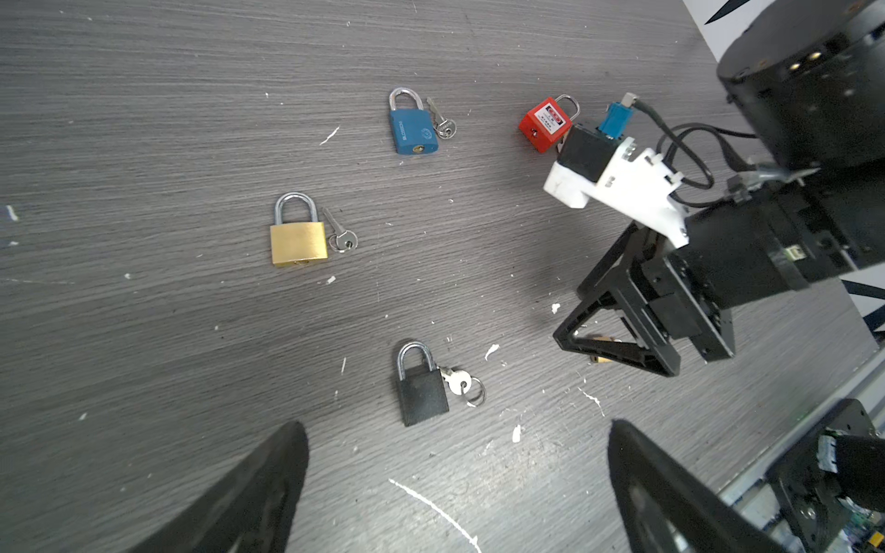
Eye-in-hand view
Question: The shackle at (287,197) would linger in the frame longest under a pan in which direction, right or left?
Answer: Left.

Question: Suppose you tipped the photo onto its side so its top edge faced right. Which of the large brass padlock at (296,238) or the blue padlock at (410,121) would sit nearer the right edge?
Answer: The blue padlock.

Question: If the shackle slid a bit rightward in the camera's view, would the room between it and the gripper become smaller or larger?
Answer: Smaller.

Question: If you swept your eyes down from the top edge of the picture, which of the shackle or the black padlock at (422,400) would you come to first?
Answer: The shackle.

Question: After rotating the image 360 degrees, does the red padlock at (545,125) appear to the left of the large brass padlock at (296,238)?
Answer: No.

